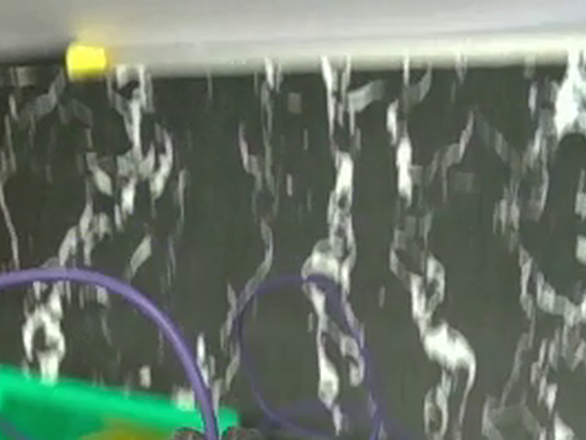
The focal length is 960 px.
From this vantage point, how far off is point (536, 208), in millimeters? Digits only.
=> 511
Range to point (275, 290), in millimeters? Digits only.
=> 513
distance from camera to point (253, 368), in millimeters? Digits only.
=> 495
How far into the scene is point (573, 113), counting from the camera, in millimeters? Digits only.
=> 534
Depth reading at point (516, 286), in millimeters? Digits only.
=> 493
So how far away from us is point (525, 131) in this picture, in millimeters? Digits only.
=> 534
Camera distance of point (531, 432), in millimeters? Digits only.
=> 457
